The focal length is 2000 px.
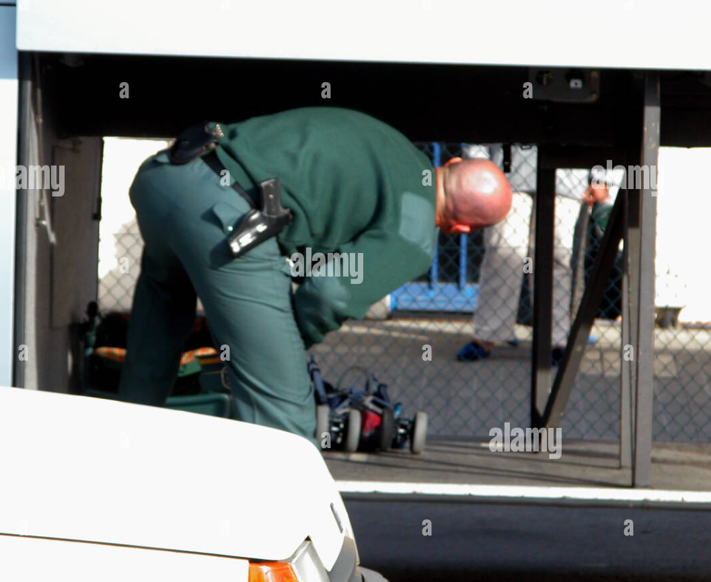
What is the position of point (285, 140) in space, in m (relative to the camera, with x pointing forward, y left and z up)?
(6.64, 0.23, 0.50)

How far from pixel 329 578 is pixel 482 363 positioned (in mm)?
12985

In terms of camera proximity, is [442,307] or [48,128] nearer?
[48,128]

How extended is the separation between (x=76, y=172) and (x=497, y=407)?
6085 mm

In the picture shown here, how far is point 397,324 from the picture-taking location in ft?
66.5

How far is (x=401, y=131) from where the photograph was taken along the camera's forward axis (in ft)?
28.0

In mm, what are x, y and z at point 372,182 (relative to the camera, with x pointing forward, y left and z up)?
(6616, -58, 357)

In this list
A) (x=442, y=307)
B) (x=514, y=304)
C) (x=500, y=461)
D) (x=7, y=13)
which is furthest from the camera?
(x=442, y=307)

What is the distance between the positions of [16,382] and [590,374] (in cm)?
1071

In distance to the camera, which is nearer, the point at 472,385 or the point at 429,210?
the point at 429,210

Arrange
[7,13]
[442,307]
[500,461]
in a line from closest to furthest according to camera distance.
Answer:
[7,13]
[500,461]
[442,307]

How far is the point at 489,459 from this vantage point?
8624 millimetres

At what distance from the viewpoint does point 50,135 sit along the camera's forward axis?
7.12 meters

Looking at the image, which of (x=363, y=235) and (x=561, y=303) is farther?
(x=561, y=303)

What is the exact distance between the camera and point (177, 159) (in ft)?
21.8

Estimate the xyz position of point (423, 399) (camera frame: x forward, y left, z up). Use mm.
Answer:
(14561, -493, -791)

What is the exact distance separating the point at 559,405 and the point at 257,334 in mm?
2979

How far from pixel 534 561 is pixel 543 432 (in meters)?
1.87

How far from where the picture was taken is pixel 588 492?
6811mm

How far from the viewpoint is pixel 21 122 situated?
626 cm

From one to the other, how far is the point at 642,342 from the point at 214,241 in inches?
56.6

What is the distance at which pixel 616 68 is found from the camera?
6.15 meters

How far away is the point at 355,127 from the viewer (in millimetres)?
6690
